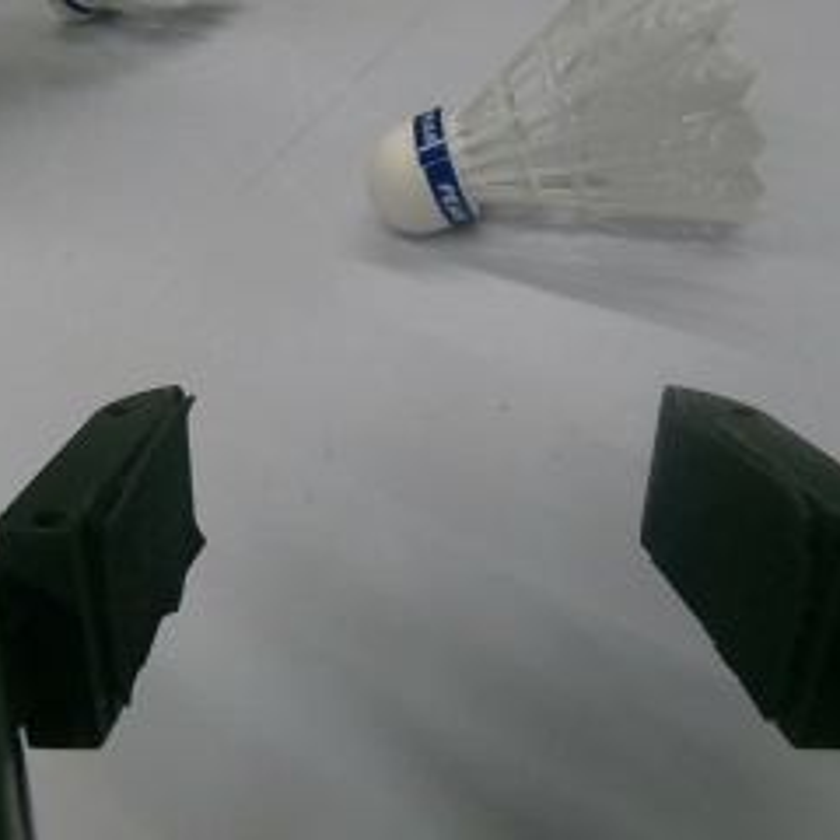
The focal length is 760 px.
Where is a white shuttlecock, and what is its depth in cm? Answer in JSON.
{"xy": [603, 131], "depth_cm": 14.6}
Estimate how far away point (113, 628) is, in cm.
7.1
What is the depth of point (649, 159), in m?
0.145
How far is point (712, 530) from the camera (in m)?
0.083
